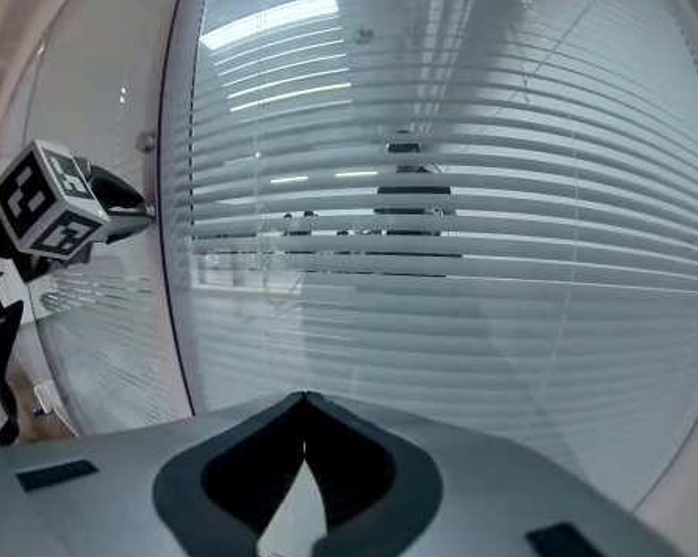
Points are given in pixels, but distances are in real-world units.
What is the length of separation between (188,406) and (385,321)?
373mm

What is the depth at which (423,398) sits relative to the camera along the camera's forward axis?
0.27 metres

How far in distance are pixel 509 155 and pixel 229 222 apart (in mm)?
329

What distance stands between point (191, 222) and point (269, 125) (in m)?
0.17

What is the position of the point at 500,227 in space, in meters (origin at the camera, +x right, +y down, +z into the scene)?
(0.157, -0.051, 0.228)

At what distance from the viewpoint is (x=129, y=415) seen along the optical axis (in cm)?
39.2

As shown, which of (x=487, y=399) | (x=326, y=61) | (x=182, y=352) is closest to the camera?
(x=326, y=61)

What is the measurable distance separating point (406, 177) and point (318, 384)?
0.867 feet

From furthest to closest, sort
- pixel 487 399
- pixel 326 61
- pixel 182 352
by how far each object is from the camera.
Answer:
pixel 182 352
pixel 487 399
pixel 326 61

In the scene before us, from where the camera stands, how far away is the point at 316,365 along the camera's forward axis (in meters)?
0.28

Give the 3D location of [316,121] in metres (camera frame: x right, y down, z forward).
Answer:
(-0.031, -0.176, 0.233)

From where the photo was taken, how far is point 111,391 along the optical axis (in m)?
0.39

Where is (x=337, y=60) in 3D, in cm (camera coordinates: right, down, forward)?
(-0.4, -24.9, 21.3)

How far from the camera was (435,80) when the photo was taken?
0.21m

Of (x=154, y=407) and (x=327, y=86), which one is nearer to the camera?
(x=327, y=86)

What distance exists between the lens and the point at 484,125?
0.693ft

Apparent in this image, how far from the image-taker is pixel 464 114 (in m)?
0.21

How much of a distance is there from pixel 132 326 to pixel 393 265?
1.501 feet

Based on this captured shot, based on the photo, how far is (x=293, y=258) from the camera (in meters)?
0.27

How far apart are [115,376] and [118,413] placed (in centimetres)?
16.5

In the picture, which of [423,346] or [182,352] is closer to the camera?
[423,346]

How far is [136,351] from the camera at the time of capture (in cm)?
33.1

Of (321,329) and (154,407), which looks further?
(154,407)
